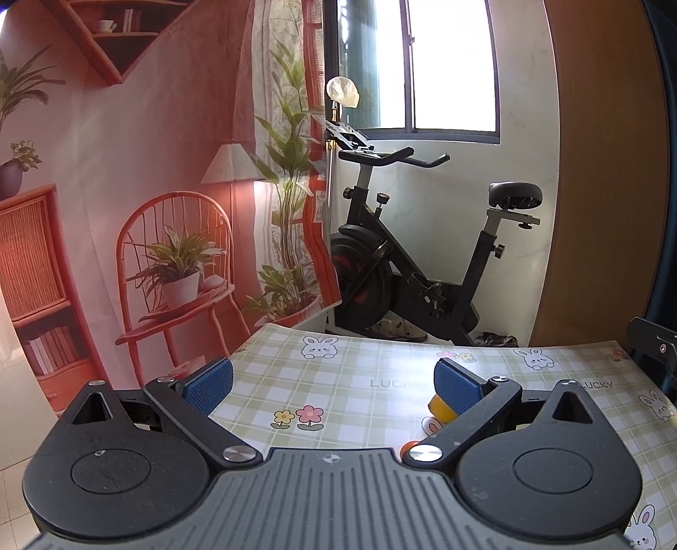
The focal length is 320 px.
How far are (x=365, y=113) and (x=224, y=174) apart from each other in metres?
1.066

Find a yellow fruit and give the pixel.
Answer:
(441, 409)

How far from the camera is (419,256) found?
1507 mm

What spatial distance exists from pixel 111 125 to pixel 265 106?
0.529 m

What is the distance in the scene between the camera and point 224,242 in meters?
0.953

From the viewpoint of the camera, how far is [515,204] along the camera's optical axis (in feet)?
2.976

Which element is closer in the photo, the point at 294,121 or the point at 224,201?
the point at 224,201

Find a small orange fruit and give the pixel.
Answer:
(408,446)

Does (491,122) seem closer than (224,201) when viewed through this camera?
No

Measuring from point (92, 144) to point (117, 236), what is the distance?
24.4 centimetres

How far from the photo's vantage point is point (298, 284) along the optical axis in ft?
4.132

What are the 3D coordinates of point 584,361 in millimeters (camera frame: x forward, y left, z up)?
(503, -537, -159)

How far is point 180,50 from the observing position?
62.4 centimetres

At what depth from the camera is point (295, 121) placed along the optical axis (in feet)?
3.452

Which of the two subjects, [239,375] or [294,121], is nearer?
[239,375]

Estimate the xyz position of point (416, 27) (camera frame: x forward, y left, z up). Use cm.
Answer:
(120.8, -44.3, 136.1)

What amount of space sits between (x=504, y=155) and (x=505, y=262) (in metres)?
0.467

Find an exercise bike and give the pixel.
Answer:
(405, 270)

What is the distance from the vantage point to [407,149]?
923 millimetres

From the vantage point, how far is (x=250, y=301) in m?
1.090
